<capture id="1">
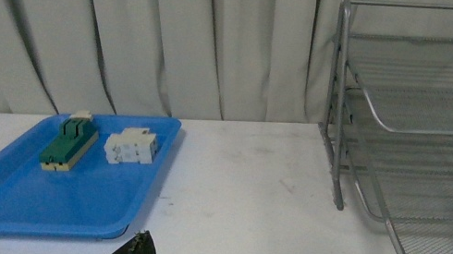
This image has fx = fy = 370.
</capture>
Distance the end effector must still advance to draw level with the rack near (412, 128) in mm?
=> Roughly 296mm
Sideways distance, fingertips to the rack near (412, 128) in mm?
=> Right 158mm
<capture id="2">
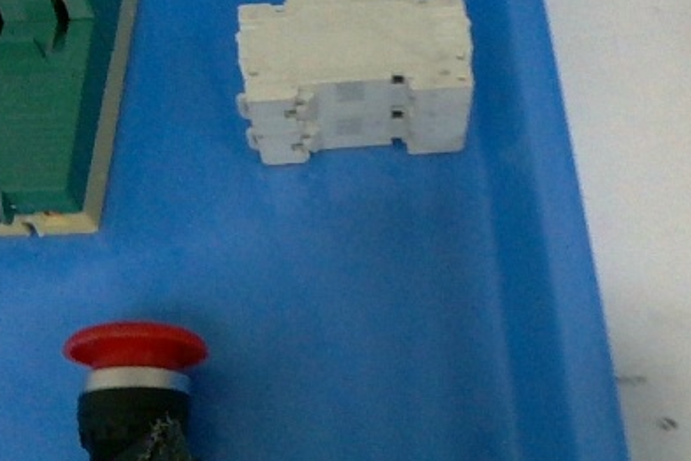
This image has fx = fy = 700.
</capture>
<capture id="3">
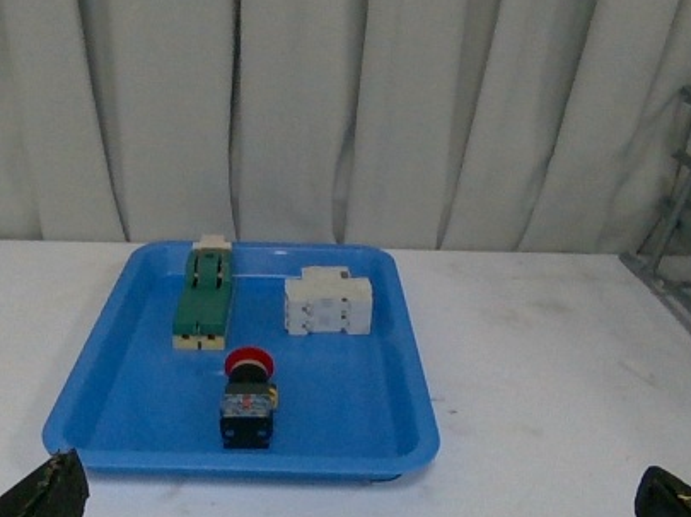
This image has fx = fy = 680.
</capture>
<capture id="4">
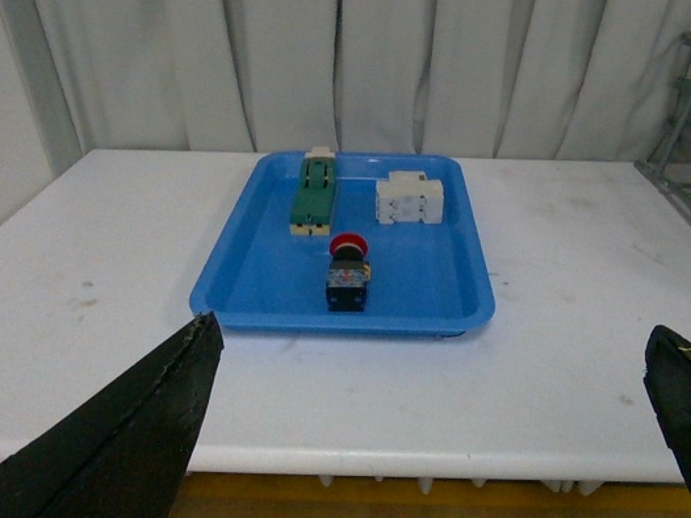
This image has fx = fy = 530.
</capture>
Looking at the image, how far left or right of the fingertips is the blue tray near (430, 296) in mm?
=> Right 43mm
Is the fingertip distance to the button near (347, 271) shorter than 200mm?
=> No
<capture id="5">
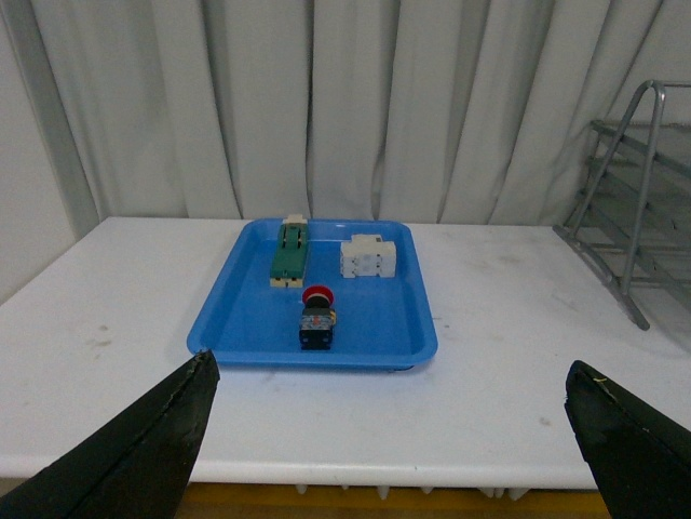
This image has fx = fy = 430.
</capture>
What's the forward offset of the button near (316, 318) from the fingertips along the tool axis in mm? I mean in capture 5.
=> Roughly 307mm
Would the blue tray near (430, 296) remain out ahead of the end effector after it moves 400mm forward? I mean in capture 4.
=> No
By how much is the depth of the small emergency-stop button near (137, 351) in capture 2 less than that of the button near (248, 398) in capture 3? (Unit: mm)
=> 293mm
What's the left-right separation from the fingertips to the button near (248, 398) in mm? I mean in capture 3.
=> Left 35mm
